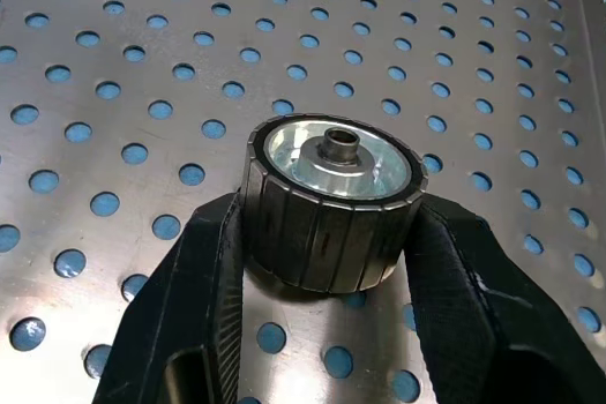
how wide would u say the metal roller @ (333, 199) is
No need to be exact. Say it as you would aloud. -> thirty-six millimetres
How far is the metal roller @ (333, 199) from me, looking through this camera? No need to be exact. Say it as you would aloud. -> eighty-four millimetres
